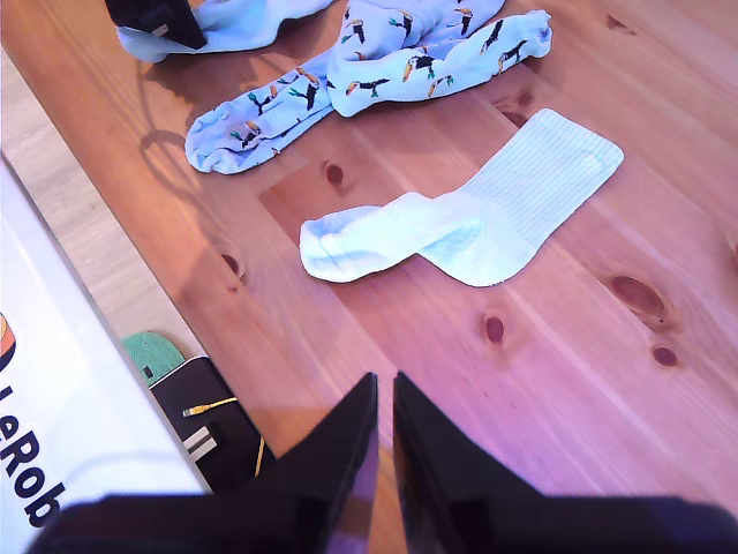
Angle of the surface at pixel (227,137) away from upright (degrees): 77
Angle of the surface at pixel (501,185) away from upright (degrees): 82
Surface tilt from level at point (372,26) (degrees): 20
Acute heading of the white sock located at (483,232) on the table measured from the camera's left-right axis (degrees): 29
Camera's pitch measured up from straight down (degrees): 24
